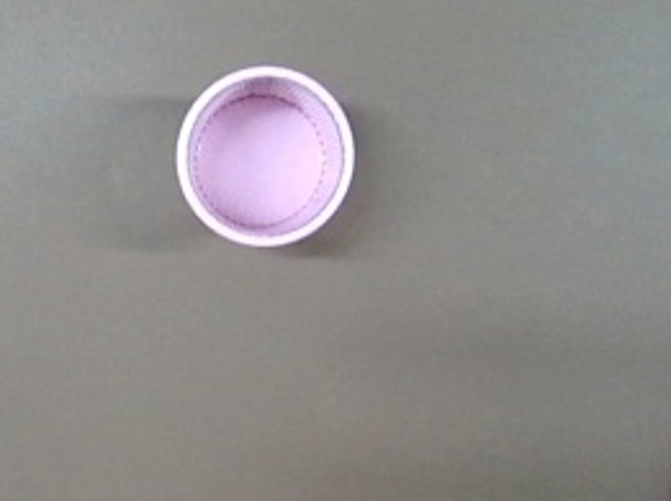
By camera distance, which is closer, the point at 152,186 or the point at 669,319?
the point at 152,186

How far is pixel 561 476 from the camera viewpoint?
2.124 feet

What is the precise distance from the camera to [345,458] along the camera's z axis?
631 millimetres

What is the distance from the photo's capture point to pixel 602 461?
649 millimetres

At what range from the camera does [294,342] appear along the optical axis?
0.62m

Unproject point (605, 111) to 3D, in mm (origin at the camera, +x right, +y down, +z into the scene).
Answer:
(158, -80, 634)

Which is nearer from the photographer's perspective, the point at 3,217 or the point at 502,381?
the point at 3,217

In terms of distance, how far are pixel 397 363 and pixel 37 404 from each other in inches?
9.00

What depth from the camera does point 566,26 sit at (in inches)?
24.72

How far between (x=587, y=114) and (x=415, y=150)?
104mm

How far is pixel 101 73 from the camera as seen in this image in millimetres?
600

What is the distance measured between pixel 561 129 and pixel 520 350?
13.5cm

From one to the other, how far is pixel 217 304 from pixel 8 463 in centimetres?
16.9

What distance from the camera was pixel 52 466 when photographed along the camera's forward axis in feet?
2.01

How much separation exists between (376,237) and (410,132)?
0.07 metres

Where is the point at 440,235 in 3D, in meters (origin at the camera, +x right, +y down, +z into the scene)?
(0.062, -0.008, 0.629)

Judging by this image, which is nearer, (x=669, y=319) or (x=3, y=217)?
(x=3, y=217)

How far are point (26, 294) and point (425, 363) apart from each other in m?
0.25

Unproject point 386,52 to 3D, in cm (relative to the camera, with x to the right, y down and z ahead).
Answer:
(2.8, -11.5, 61.8)

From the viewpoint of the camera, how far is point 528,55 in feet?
2.06

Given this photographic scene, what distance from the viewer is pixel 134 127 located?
0.60 metres
